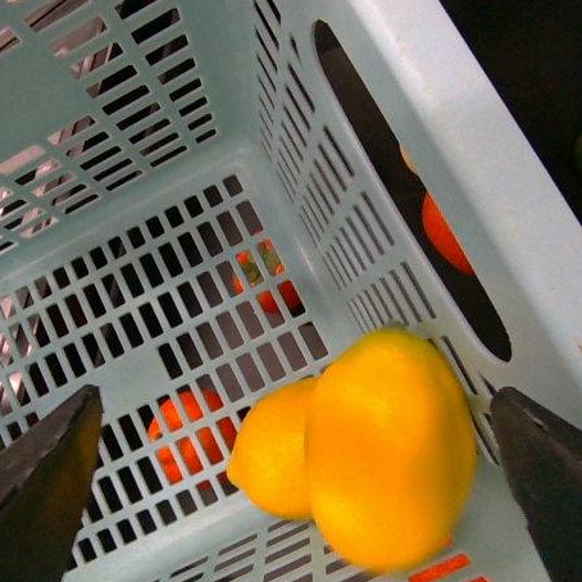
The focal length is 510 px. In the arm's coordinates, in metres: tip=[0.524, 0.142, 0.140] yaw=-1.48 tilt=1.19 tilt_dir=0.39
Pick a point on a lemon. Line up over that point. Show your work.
Lemon: pixel (390, 444)
Spot straight below the gripper: (447, 488)
Offset right in the picture ≈ -0.013 m
Offset up in the picture ≈ 0.013 m
Picture right, in the arm's axes = (cos(yaw), sin(yaw)) = (cos(-1.48), sin(-1.48)) = (0.091, -0.996)
Picture up, in the arm's axes = (-sin(yaw), cos(yaw)) = (0.996, 0.091)
Move = offset right × picture right + offset up × picture up = -0.013 × (0.091, -0.996) + 0.013 × (0.996, 0.091) = (0.012, 0.014) m
Target = tip + move = (0.524, 0.142) + (0.012, 0.014) = (0.536, 0.156) m
Distance to move = √(0.012² + 0.014²) = 0.018 m
Lined up before the move (within 0.02 m)? 0.018 < 0.02, so yes
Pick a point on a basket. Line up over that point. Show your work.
Basket: pixel (457, 182)
Spot straight below the gripper: (447, 488)
Offset right in the picture ≈ 0.038 m
Offset up in the picture ≈ 0.046 m
Picture right, in the arm's axes = (cos(yaw), sin(yaw)) = (cos(-1.48), sin(-1.48)) = (0.091, -0.996)
Picture up, in the arm's axes = (-sin(yaw), cos(yaw)) = (0.996, 0.091)
Move = offset right × picture right + offset up × picture up = 0.038 × (0.091, -0.996) + 0.046 × (0.996, 0.091) = (0.049, -0.034) m
Target = tip + move = (0.524, 0.142) + (0.049, -0.034) = (0.573, 0.108) m
Distance to move = √(0.049² + (-0.034)²) = 0.060 m
Lined up before the move (within 0.02 m)? 0.060 ≥ 0.02, so no
